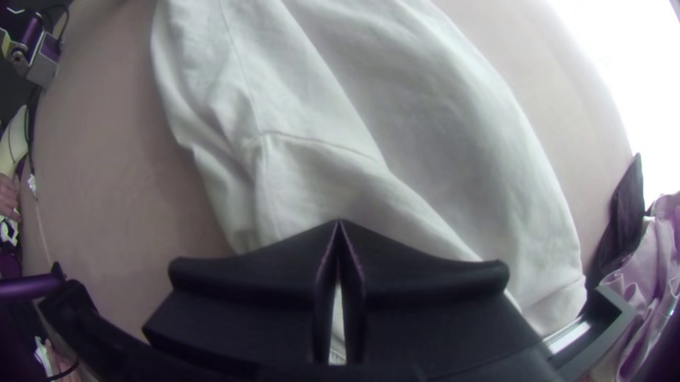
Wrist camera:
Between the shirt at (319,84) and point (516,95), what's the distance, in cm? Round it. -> approx. 15 cm
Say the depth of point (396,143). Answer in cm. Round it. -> approx. 12 cm
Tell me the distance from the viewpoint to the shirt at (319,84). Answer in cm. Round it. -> approx. 12 cm
